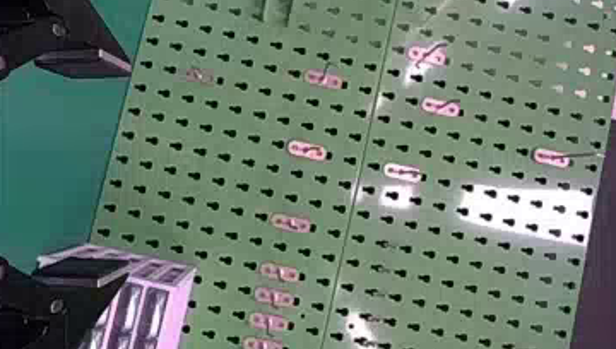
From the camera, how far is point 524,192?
78.3 centimetres

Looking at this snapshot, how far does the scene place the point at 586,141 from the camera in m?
0.797

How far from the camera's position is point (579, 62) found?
80.1cm

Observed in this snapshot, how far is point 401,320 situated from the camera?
0.755 meters

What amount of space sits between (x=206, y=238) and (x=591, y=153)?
2.653 ft

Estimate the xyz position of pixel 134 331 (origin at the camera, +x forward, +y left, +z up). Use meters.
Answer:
(0.563, 0.270, -0.244)

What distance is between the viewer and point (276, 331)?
0.734 metres

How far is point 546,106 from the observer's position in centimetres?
79.3

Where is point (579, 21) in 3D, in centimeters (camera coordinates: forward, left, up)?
(80.4, -57.6, 32.6)

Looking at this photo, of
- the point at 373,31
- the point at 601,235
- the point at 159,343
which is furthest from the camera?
the point at 601,235

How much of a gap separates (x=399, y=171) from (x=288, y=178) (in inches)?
8.95

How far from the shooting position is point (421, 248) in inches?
30.03

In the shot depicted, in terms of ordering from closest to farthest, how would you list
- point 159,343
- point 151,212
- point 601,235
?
1. point 159,343
2. point 151,212
3. point 601,235

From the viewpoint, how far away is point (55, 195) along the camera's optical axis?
56.6 centimetres

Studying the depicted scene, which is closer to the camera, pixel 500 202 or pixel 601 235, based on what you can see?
pixel 500 202

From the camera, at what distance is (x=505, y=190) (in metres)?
0.780

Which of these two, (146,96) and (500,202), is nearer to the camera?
(146,96)

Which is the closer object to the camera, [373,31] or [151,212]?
[151,212]

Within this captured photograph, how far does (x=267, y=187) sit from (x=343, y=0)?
0.418 metres

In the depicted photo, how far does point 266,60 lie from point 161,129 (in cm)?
25.4

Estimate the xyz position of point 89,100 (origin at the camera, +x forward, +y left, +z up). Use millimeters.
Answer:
(601, 370, 126)

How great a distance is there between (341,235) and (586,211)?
1.683 ft

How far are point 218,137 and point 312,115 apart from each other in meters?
0.196
